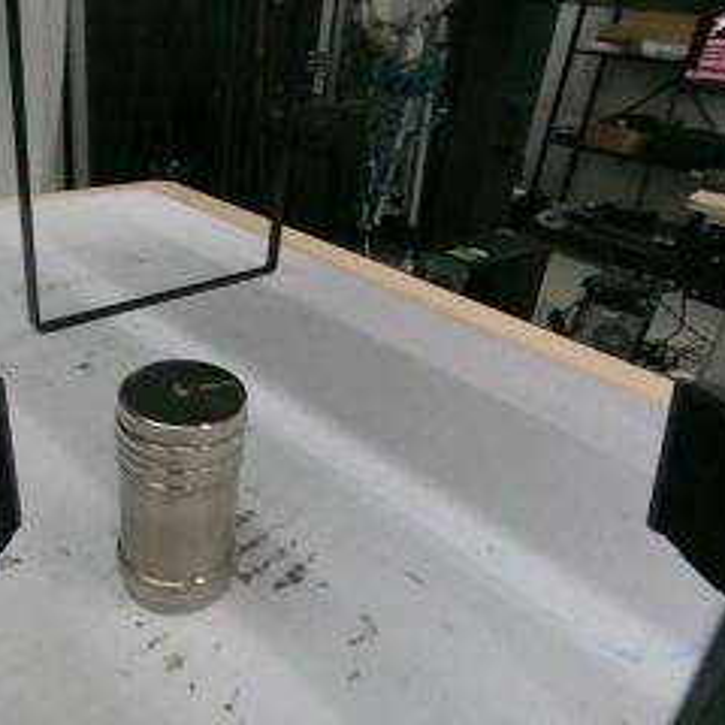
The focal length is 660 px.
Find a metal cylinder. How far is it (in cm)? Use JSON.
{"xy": [179, 403], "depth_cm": 19.8}
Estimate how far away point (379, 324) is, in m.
0.452
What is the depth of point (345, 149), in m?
2.115
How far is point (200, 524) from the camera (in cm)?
20.7
